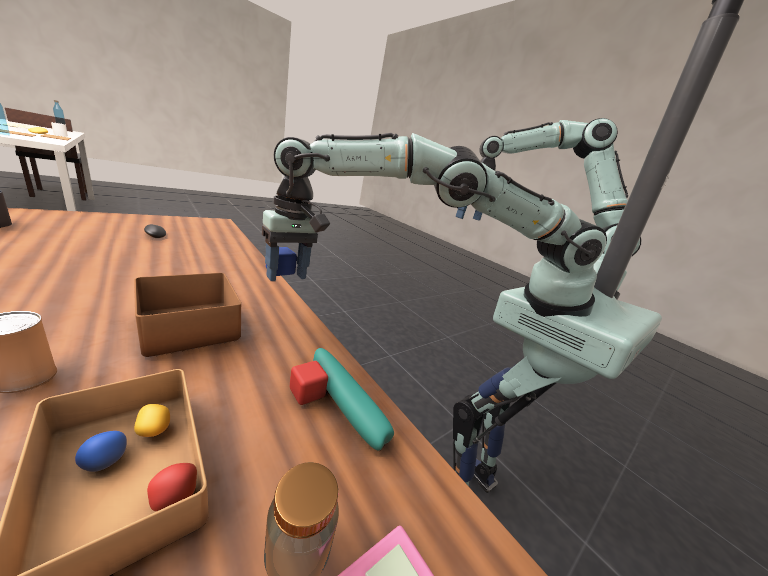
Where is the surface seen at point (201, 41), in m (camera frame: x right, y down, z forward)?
(-3.860, -5.214, 6.082)

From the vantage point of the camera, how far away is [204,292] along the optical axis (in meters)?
0.661

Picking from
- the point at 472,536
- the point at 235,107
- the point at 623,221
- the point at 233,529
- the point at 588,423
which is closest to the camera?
the point at 233,529

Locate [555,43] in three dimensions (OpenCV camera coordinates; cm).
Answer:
(233.7, -333.1, 391.7)

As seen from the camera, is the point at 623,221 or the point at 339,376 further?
the point at 623,221

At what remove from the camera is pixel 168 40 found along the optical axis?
579.6 centimetres

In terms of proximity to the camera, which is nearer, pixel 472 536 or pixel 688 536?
pixel 472 536

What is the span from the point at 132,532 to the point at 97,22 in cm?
859.7

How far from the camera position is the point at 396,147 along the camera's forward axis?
491 millimetres

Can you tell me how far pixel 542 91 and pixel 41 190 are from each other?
6.586 meters

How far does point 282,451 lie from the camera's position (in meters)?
0.401

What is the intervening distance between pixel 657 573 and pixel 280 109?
30.641 ft

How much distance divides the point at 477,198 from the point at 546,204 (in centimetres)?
15.1

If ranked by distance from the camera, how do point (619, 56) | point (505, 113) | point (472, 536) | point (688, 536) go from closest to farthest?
point (472, 536)
point (688, 536)
point (619, 56)
point (505, 113)

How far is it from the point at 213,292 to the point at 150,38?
814.1 cm

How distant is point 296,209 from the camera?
522mm

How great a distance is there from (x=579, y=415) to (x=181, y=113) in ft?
28.461

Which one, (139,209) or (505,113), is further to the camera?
(505,113)

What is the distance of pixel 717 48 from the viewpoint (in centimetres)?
56.5

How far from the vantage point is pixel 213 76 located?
643.1 cm

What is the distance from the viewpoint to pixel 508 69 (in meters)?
4.430

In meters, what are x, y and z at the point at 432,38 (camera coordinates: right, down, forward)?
(0.921, -4.736, 5.458)

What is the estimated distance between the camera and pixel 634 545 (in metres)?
1.113
